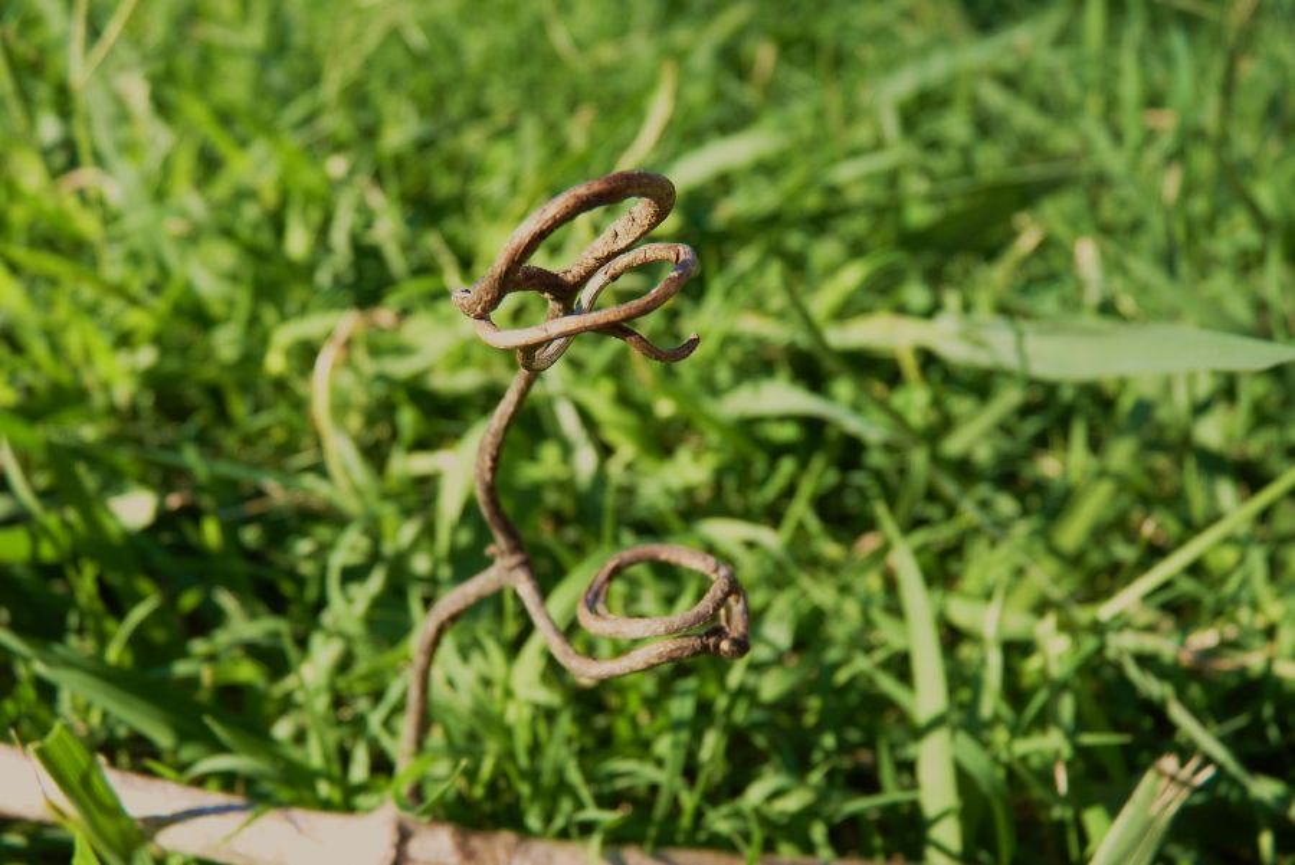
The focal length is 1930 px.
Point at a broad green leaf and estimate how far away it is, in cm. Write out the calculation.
Location: (928, 703)
Endpoints: (882, 504), (951, 861)
Size in pixels = √((951 − 882)² + (861 − 504)²) = 364 px
Physical size ≈ 5.0 cm
Distance from the camera = focal length × physical size ÷ size in pixels = 1930 × 5.0 ÷ 364 = 26.5 cm
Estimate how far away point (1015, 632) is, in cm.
29.2
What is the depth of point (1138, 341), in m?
0.29
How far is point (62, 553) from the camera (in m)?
0.29
